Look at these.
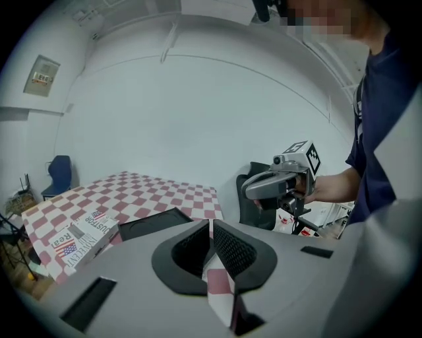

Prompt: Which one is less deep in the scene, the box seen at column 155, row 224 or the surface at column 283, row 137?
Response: the box seen at column 155, row 224

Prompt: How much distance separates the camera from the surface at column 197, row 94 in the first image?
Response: ~81 cm

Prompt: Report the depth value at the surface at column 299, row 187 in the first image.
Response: ~16 cm

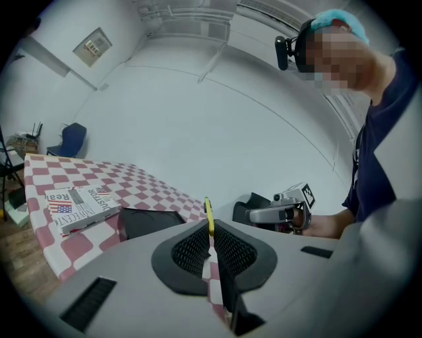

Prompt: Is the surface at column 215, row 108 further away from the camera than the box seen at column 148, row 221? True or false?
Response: true

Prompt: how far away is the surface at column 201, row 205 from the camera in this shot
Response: ~91 cm

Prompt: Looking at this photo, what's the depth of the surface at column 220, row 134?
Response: ~101 cm

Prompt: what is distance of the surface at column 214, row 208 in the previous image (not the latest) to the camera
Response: ~62 cm

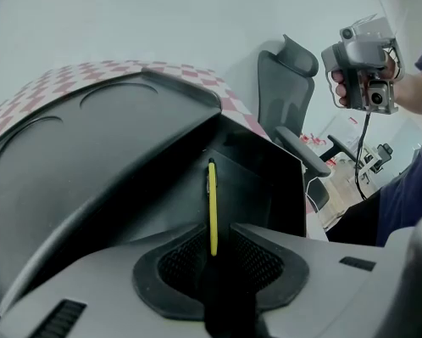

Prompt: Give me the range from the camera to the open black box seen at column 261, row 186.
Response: ~16 cm

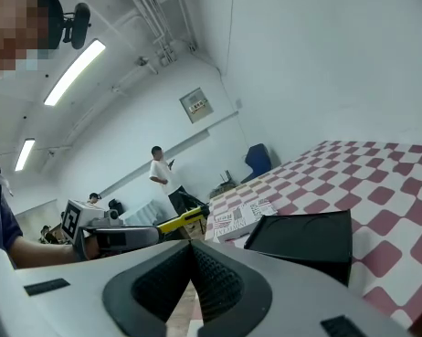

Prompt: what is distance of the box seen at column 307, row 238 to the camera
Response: ~27 cm

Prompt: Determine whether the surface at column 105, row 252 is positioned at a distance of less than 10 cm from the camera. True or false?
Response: false

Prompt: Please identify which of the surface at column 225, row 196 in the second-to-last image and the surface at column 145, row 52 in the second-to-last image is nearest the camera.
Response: the surface at column 225, row 196 in the second-to-last image

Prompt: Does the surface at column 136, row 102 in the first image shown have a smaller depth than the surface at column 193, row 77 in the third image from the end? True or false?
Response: true

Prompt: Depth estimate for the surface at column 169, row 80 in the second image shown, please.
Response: ~101 cm

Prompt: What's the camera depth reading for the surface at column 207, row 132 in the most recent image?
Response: ~263 cm

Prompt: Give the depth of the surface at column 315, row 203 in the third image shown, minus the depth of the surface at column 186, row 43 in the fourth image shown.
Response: -153 cm

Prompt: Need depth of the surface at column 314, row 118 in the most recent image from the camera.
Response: ~92 cm

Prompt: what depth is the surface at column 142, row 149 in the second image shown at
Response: ~98 cm

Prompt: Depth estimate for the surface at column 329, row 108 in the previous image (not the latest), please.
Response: ~83 cm

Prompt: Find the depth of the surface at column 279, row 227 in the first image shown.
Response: ~91 cm

